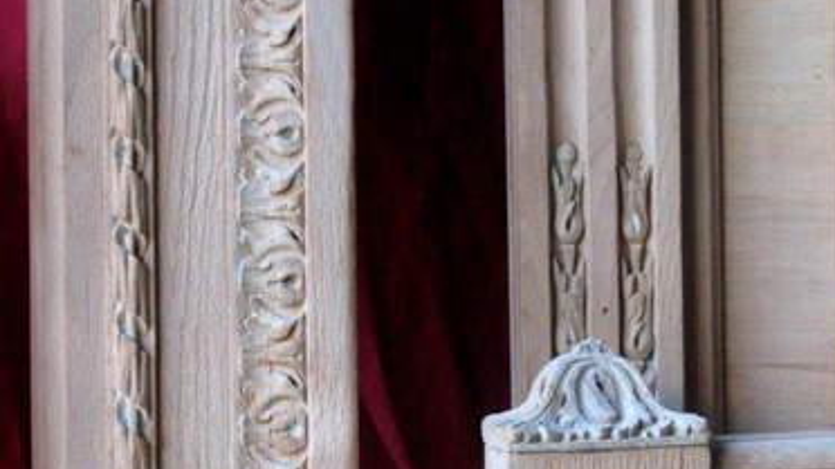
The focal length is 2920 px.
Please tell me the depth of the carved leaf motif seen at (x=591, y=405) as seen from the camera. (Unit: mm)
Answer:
1153
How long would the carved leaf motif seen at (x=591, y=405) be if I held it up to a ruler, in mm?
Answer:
85
